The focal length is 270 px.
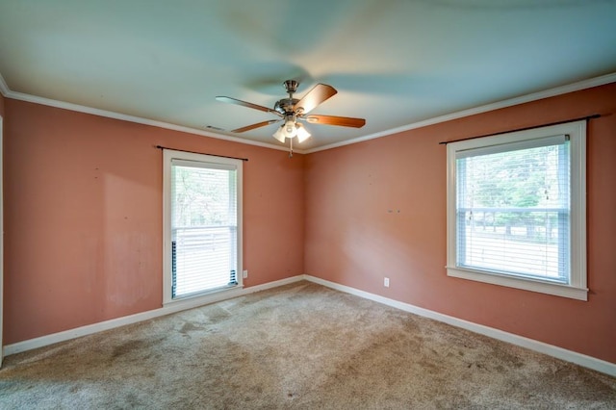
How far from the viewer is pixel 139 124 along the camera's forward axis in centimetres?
329

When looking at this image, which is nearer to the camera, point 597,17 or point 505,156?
point 597,17

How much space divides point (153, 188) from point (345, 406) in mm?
3113

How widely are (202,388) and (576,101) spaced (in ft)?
13.0

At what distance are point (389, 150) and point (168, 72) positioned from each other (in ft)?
9.25

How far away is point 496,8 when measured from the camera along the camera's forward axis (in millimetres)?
1477

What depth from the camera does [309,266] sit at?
199 inches

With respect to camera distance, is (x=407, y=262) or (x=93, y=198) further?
(x=407, y=262)

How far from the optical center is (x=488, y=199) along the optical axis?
115 inches

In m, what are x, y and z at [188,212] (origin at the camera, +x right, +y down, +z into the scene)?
(-1.63, 0.10, 3.69)

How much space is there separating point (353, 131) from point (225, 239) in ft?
8.06

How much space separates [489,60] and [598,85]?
117 cm

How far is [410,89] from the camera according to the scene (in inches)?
97.5

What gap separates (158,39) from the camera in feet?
5.72

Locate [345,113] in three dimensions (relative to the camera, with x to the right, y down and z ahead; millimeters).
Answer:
(417, -1035, 3057)

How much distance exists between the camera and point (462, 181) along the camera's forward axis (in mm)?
3127

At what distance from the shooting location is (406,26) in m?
1.62

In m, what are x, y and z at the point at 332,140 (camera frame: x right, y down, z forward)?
(0.39, -1.04, 4.34)

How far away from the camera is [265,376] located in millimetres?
2219

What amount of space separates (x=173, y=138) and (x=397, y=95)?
2.80 meters

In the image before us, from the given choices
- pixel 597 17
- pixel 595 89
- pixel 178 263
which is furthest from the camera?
pixel 178 263

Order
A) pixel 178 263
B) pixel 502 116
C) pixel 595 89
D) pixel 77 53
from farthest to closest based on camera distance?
1. pixel 178 263
2. pixel 502 116
3. pixel 595 89
4. pixel 77 53

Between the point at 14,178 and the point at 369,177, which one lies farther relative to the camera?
the point at 369,177
